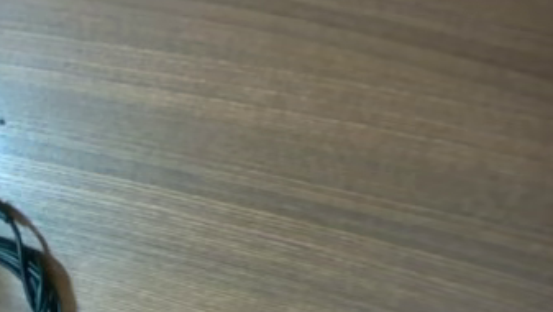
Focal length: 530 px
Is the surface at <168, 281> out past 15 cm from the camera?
yes

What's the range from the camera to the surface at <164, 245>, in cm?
33.4 cm

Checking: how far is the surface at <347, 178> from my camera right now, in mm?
344 mm

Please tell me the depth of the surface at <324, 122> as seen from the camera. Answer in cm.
35.3 cm

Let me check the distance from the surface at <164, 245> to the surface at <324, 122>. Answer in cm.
12.9 cm

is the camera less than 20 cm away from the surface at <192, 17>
no

